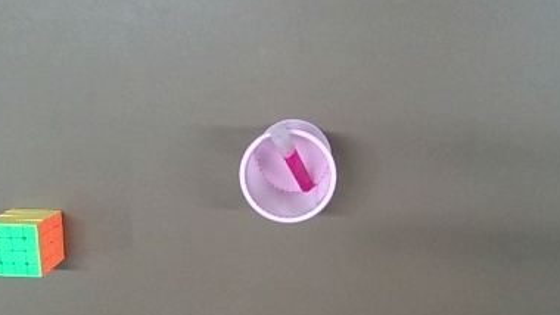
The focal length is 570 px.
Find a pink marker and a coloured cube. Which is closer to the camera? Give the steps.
Pink marker: at (280, 133), depth: about 50.7 cm
Coloured cube: at (22, 236), depth: about 60.3 cm
Comparison: 50.7 < 60.3
Closer: pink marker
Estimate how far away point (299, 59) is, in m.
0.599
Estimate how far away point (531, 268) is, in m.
0.638
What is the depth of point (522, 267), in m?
0.639
